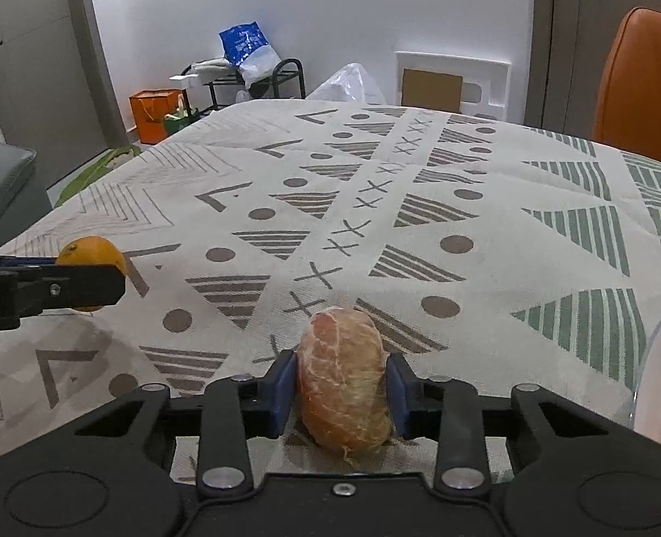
### depth of the point at 16,304
0.111 meters.

### Please report the distance between the lens and the point at 54,461.
0.052 meters.

### How much farther off is the point at 41,105 than the point at 237,159?
1.546 meters.

### If you measured from the camera, would the point at 364,64 or the point at 421,262 be closer?
The point at 421,262.

### i need the depth for the point at 22,80
1.699 meters.

### Based on this photo, what's the distance between the point at 41,105 and the point at 22,80?
0.231 meters.

